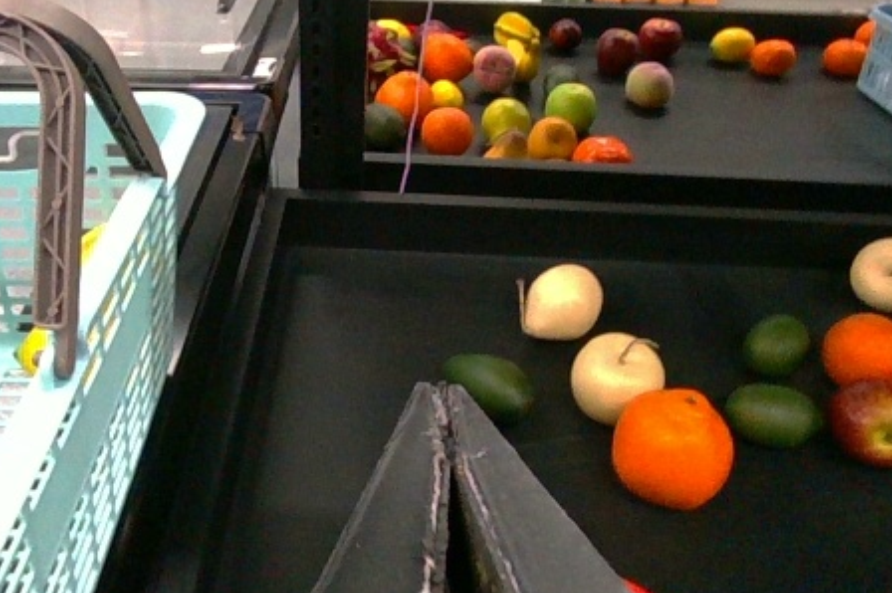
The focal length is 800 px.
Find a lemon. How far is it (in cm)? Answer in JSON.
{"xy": [733, 44], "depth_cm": 158.2}
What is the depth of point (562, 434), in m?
0.73
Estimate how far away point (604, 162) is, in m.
1.12
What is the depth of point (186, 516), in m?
0.56
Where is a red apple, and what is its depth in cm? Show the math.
Location: (879, 422)
Endpoints: (881, 381), (881, 466)
Apparent span = 466 − 381 = 85 px
Actual span ≈ 7.4 cm
Depth = focal length × actual span ÷ apparent span = 800 × 7.4 ÷ 85 = 69.6 cm
